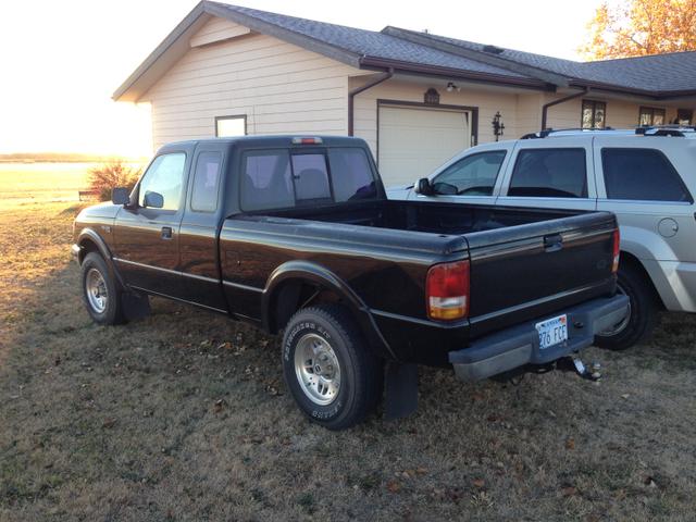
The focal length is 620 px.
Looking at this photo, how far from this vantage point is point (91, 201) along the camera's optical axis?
18.0m

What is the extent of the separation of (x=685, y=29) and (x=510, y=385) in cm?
3459

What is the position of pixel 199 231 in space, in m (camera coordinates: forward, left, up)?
(4.83, 1.16, 0.23)

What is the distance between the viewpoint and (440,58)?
11.8 m

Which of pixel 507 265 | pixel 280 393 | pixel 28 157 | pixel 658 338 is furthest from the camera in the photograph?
pixel 28 157

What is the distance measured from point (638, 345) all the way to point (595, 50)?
113 feet

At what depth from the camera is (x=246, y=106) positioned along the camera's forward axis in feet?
41.8

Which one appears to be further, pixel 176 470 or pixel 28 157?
pixel 28 157

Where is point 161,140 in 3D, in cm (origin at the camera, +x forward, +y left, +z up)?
(1547, 465, 300)

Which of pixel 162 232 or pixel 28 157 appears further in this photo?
pixel 28 157

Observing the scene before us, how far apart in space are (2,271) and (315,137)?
6306mm

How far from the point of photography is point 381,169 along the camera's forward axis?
11344 millimetres

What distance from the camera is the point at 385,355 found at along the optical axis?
3.64 meters

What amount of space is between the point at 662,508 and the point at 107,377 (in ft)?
13.2

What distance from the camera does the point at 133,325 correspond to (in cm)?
638

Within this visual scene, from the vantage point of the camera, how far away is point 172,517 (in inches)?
127

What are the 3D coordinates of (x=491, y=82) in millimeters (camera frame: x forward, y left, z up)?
(11359, -2620, 3277)

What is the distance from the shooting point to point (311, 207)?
5039 mm

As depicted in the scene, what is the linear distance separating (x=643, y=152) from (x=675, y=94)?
1208 centimetres

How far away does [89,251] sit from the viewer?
6.56 metres

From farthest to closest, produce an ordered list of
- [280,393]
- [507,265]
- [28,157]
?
[28,157] → [280,393] → [507,265]

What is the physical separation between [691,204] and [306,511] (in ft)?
12.7

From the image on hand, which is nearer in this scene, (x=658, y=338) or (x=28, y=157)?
(x=658, y=338)
